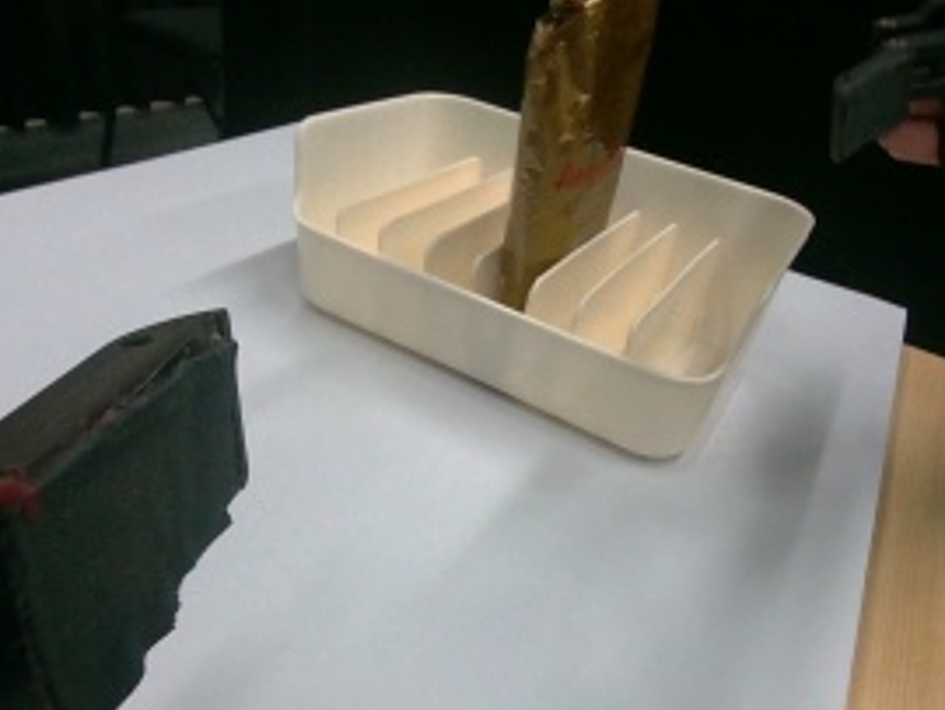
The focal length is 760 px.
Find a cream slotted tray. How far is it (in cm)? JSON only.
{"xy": [614, 355], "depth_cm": 30.2}
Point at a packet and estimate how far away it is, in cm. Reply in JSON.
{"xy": [593, 29], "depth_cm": 29.9}
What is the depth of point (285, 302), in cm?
39.0
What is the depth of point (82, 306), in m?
0.357
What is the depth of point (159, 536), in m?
0.073
